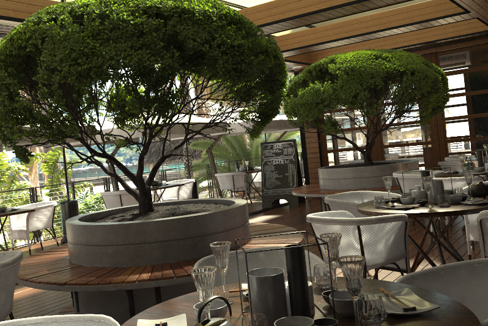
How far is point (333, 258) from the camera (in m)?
1.974
